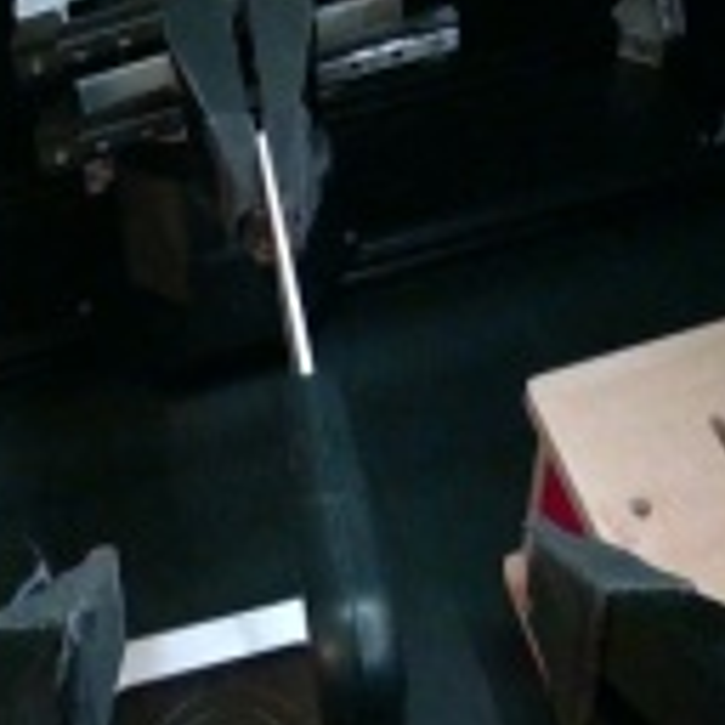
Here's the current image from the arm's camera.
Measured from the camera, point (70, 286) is 68 centimetres away.
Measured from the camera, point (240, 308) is 64 centimetres away.
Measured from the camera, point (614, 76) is 88 centimetres away.
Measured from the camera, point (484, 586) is 51 centimetres away.
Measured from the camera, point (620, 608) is 12 centimetres away.
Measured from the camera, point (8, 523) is 53 centimetres away.
